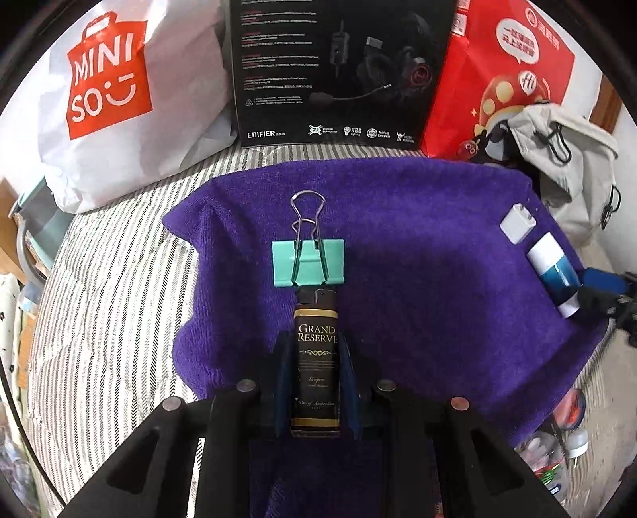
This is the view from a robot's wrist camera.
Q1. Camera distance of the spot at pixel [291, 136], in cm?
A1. I'd say 22.7cm.

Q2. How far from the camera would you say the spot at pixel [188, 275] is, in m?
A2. It's 0.152m away.

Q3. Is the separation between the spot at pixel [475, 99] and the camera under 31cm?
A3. yes

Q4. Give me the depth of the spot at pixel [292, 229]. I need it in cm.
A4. The spot at pixel [292, 229] sits about 16.4cm away.

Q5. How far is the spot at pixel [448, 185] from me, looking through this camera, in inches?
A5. About 7.4in from the camera.

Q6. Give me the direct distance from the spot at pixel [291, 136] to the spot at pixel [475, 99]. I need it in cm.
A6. Best guess: 21.2cm.

